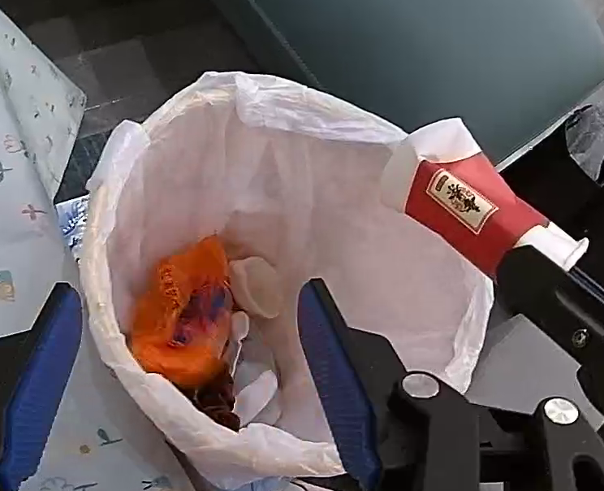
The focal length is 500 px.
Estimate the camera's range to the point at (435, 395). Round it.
0.08 m

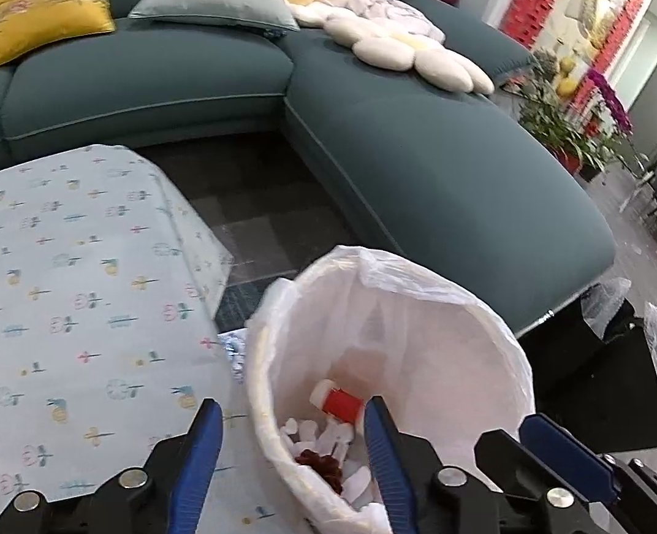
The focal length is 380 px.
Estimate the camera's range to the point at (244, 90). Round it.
0.82 m

